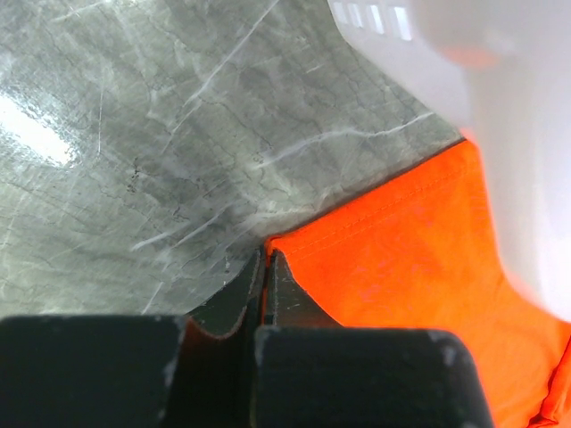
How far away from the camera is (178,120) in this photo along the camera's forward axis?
11.9cm

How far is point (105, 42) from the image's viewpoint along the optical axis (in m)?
0.10

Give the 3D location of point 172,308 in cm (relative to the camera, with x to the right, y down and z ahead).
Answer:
(-4.8, 4.0, 15.0)

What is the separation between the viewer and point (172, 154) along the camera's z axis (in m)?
0.12

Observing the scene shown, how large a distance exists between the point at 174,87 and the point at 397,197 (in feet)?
0.36

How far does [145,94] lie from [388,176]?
10.8 centimetres

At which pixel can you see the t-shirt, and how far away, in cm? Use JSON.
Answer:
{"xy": [428, 251], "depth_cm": 18.8}

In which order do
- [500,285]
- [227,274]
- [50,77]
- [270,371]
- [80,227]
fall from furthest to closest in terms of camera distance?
[500,285]
[227,274]
[80,227]
[50,77]
[270,371]

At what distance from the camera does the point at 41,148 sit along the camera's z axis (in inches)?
4.25

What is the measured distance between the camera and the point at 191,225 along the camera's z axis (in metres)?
0.14

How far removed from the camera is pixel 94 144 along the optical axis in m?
0.11

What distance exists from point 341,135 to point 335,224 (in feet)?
0.13

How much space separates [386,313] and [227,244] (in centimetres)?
10.8

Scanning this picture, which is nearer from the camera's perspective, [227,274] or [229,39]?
[229,39]

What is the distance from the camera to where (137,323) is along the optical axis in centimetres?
3.4

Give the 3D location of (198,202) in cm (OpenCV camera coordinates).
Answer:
(-3.3, -0.5, 13.5)

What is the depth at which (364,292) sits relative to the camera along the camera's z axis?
186 mm

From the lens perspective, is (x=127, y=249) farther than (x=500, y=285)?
No
